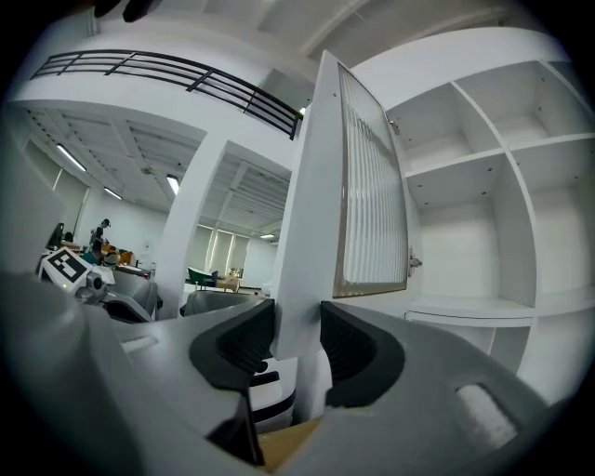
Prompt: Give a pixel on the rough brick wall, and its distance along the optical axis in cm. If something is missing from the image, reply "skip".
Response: skip

Prompt: Depth of the point at (370,186) from the viewer in cm?
Response: ~15.6 centimeters

Prompt: Locate the white cabinet door with one point. If something is missing from the image, reply "skip".
Response: (363,185)

